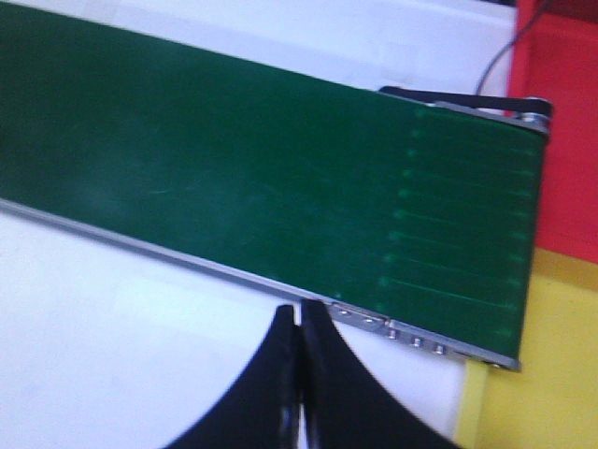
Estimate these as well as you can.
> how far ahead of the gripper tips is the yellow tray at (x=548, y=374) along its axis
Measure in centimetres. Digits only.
17.0
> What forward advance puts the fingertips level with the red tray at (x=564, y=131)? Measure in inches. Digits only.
11.4
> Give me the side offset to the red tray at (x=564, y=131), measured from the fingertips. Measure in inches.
8.6 to the right
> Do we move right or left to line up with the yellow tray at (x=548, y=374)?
right
